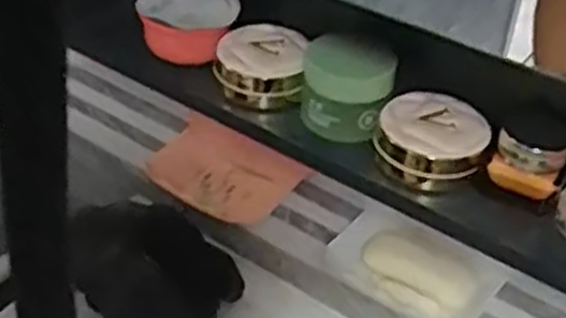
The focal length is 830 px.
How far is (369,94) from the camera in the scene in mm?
567

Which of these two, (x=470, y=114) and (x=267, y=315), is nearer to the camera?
(x=470, y=114)

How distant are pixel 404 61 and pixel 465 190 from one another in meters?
0.098

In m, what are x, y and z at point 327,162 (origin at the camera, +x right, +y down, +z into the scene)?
(0.032, 0.003, 0.593)

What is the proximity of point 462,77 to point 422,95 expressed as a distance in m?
0.029

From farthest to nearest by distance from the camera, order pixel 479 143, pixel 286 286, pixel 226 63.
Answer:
pixel 286 286, pixel 226 63, pixel 479 143

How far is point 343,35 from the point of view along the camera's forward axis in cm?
59.4

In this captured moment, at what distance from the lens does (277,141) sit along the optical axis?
2.039ft

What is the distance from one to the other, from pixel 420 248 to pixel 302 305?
0.603 feet

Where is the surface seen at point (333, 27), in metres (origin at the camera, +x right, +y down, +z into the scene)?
(0.036, -0.094, 0.594)

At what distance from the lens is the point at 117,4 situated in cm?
65.8

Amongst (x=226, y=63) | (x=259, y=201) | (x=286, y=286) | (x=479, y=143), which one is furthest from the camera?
(x=286, y=286)

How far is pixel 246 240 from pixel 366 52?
0.326 meters

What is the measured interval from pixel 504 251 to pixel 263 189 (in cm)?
27.4

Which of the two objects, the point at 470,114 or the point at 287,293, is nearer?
the point at 470,114

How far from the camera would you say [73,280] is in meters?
0.793

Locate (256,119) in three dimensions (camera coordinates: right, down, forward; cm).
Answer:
(-2.0, -2.9, 61.9)

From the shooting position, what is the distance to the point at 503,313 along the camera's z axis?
623 millimetres

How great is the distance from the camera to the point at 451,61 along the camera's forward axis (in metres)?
0.562

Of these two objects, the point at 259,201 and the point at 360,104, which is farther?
the point at 259,201

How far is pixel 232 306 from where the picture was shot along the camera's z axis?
0.823 m

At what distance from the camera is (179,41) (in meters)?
0.643

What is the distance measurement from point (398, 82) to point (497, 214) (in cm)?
11.2
